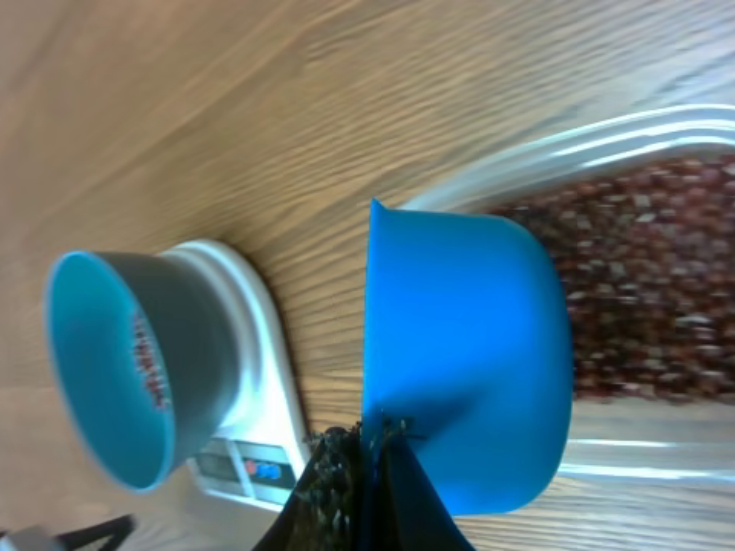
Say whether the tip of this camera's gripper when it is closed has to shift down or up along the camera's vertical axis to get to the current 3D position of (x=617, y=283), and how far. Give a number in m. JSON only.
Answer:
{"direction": "up", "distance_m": 0.031}

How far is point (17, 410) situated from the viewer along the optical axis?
0.794m

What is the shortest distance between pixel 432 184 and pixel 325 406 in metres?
0.181

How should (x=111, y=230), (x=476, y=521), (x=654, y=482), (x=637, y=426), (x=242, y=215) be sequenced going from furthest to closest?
(x=111, y=230), (x=242, y=215), (x=476, y=521), (x=654, y=482), (x=637, y=426)

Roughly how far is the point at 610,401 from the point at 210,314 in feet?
0.795

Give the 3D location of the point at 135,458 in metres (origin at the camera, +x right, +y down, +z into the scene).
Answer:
(-0.173, 0.137, 0.372)

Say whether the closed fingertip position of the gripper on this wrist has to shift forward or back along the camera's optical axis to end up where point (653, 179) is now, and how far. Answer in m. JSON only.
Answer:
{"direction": "forward", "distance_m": 0.081}

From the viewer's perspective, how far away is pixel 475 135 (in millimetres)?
255

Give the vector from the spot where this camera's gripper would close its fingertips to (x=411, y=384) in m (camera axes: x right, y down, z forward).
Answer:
(0.007, -0.012, 0.007)

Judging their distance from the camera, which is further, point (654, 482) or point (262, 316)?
point (262, 316)

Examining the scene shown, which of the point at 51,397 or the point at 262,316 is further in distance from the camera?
the point at 51,397

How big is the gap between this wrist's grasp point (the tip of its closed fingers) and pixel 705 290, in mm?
146

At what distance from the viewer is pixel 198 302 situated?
32.9 centimetres

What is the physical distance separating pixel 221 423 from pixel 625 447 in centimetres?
25.6

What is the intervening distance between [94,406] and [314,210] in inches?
9.47

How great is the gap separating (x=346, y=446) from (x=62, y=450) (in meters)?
0.787

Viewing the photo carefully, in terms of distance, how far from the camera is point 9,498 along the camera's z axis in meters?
0.901

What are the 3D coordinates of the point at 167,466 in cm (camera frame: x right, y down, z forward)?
(-12.2, 11.6, 30.4)

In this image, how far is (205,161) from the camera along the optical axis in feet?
1.293

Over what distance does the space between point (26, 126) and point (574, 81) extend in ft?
2.060

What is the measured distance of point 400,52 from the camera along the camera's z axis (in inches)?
10.75

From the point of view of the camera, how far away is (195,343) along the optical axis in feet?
1.011

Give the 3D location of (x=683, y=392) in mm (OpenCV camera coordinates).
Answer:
(122, 45, 187)

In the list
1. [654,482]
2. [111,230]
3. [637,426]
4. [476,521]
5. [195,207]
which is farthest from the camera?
[111,230]

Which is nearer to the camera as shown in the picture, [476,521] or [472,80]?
[472,80]

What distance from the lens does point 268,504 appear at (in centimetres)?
39.8

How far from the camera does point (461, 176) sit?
0.861 feet
